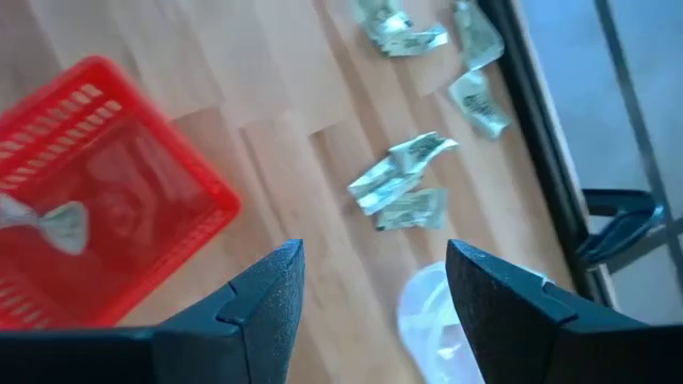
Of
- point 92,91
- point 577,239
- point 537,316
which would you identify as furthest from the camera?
point 577,239

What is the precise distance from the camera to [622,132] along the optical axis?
151.7cm

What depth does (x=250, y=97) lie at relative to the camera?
0.849ft

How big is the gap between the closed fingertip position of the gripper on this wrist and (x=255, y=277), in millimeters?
44

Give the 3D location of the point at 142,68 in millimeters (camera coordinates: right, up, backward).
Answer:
(-143, 86, -240)

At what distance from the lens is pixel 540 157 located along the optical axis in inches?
12.37

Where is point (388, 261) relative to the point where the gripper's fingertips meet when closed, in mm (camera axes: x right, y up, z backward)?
(23, -39, -180)

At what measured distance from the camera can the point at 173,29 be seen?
0.802 feet

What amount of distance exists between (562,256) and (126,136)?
1.262ft

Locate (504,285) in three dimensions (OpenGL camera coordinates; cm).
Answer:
(3.4, -2.0, -7.5)

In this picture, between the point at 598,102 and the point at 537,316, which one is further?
the point at 598,102

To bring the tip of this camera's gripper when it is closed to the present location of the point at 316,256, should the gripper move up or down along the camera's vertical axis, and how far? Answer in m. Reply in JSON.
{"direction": "down", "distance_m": 0.031}

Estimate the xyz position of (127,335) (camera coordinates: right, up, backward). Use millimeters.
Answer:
(-23, -15, -35)

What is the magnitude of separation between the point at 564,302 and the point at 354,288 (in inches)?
8.88

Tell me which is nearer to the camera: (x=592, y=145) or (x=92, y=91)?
(x=92, y=91)

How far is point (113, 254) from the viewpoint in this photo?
234mm

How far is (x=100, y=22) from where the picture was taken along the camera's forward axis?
0.764 ft

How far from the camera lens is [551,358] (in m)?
0.06

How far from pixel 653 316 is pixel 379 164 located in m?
1.98

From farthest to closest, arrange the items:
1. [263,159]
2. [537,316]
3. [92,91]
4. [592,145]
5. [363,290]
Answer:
[592,145]
[363,290]
[263,159]
[92,91]
[537,316]

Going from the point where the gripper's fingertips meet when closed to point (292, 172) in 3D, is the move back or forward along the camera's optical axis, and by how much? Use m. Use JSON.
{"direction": "forward", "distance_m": 0.158}

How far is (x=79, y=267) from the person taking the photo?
0.750 feet

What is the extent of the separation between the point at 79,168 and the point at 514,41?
1.141ft

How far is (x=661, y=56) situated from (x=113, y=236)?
217.0cm

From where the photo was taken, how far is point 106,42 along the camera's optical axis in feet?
0.77

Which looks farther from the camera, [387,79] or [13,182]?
[387,79]

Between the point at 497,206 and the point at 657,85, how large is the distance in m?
1.85
